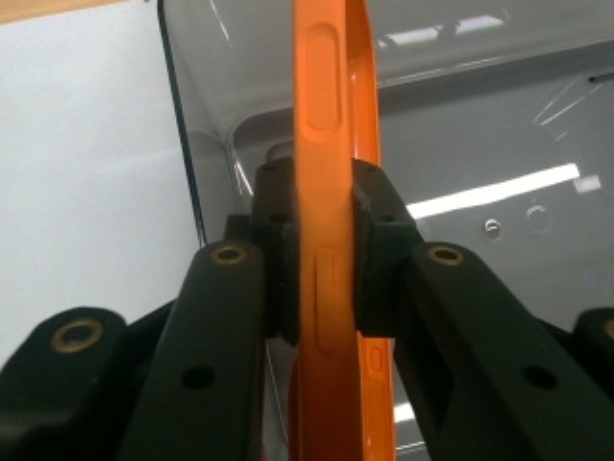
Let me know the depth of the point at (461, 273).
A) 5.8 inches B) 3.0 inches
B
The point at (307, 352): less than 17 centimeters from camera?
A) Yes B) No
A
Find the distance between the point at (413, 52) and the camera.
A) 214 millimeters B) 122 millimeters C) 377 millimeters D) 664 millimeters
A
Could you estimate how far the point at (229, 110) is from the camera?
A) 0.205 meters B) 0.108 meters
A
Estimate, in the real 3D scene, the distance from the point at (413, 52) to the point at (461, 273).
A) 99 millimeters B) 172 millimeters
B
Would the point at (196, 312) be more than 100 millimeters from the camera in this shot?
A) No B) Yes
A
